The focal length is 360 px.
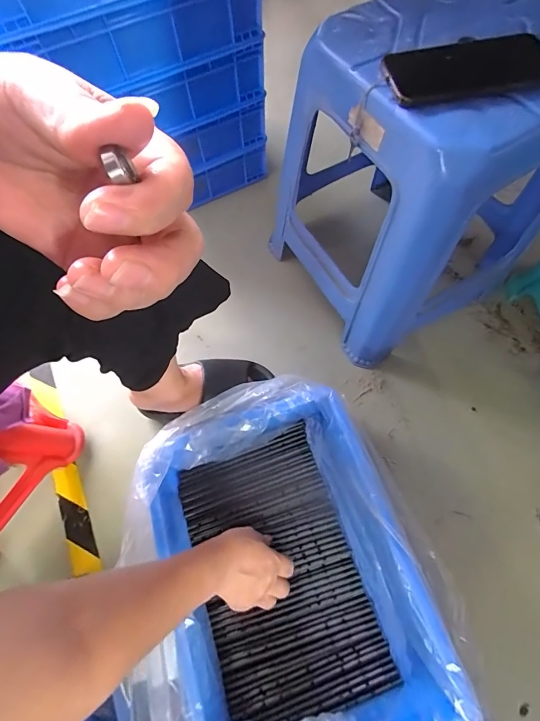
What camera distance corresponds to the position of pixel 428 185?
1.191 feet

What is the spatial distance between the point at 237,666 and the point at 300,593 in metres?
0.121

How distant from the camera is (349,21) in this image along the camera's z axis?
0.382m

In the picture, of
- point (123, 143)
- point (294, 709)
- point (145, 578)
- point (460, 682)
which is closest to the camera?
point (123, 143)

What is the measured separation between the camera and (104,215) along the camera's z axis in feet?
0.365

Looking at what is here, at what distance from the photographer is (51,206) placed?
0.156 m

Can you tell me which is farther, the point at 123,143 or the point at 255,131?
the point at 255,131

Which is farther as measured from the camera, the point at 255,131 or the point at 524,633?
the point at 255,131

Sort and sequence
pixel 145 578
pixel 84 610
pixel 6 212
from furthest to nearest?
pixel 145 578 → pixel 84 610 → pixel 6 212

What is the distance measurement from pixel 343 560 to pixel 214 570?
232 mm

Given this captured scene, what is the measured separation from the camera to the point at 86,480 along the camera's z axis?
650 mm

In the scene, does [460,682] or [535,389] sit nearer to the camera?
[460,682]

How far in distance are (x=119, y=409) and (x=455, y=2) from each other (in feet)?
2.572

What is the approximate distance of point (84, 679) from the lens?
0.884ft

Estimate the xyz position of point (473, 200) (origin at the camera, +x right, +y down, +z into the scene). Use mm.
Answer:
(210, -170, 363)

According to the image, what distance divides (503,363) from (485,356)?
33 mm

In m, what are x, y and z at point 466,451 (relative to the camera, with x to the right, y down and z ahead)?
(0.335, 0.144, 0.655)

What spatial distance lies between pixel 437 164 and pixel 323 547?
538 mm

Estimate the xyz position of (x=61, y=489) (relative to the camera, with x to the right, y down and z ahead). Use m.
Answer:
(-0.354, 0.207, 0.640)

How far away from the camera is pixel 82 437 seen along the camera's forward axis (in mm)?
652

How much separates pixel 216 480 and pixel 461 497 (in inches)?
15.65

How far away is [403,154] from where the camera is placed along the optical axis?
0.353 m

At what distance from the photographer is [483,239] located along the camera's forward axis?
78.1cm
